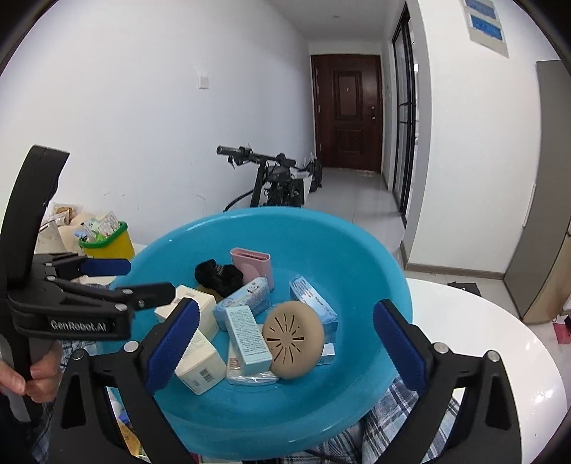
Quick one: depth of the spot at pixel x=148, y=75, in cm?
The spot at pixel x=148, y=75 sits about 61.9 centimeters away.
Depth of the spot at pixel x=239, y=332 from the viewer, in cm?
The spot at pixel x=239, y=332 sits about 20.6 centimeters away.
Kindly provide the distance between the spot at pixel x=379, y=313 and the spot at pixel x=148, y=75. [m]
Looks like 1.115 meters.
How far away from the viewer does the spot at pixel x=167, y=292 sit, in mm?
The depth is 149 millimeters.
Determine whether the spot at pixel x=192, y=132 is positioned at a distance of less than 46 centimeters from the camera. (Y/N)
N.
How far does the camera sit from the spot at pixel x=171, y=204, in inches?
Its depth is about 38.1 inches.
